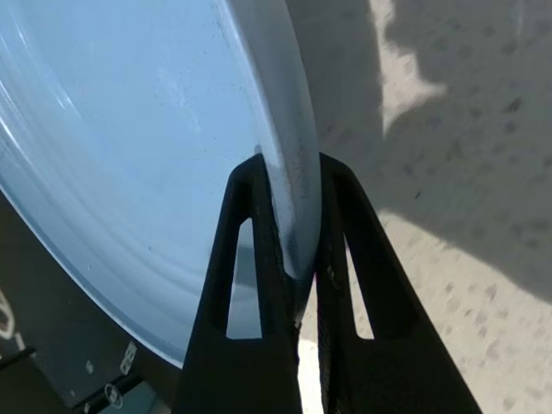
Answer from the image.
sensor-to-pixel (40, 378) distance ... 307 millimeters
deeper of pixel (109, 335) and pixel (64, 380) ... pixel (64, 380)
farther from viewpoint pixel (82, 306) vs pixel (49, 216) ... pixel (82, 306)
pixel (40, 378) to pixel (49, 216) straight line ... 135 millimeters
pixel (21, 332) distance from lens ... 307 millimeters
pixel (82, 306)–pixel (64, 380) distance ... 59 millimeters
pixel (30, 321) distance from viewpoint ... 296 millimeters
